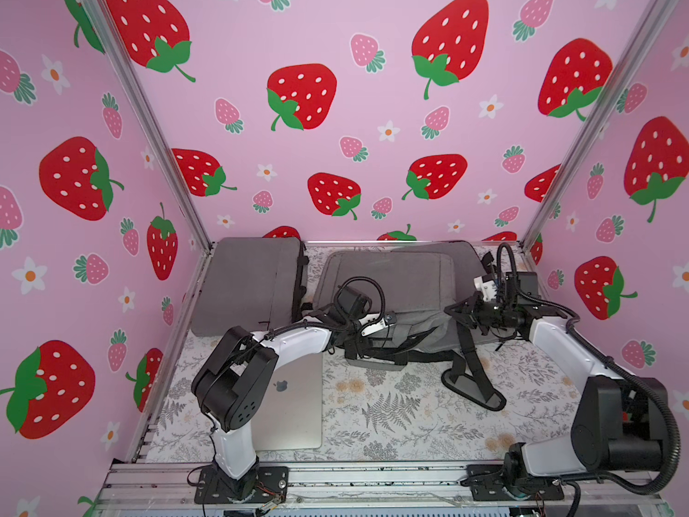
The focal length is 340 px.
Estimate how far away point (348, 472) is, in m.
0.783
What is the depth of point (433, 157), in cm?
102.6
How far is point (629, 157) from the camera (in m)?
0.815
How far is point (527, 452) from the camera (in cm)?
64.9
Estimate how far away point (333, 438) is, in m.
0.821
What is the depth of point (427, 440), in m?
0.819
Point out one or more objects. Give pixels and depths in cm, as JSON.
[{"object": "dark grey laptop sleeve", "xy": [242, 272], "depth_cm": 120.1}]
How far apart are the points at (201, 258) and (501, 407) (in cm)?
110.1
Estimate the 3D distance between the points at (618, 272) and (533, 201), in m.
0.382
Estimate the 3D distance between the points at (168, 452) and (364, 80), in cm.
103.1
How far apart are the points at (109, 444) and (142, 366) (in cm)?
19.4
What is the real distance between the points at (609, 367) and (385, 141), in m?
0.767
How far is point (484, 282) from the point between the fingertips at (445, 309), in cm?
11.8
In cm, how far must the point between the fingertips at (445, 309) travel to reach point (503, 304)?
15.0
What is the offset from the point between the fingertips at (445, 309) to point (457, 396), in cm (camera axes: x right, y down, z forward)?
3.4, 23.0, 0.8
